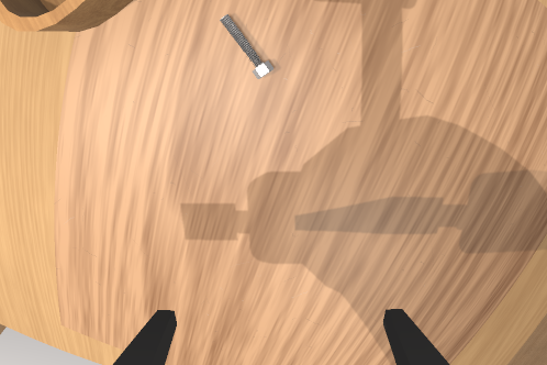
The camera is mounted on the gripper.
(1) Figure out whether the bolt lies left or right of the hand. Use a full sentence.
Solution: The bolt is positioned to the gripper's left.
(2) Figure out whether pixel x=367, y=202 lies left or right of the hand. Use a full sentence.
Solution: Pixel x=367, y=202 is positioned to the gripper's right.
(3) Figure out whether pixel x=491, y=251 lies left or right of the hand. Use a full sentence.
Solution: Pixel x=491, y=251 is positioned to the gripper's right.
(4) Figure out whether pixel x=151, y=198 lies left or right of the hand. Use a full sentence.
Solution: Pixel x=151, y=198 is positioned to the gripper's left.
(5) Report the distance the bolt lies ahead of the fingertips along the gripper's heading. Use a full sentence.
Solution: The bolt lies ahead of the gripper tips, along the gripper axis, by 3.1 in.
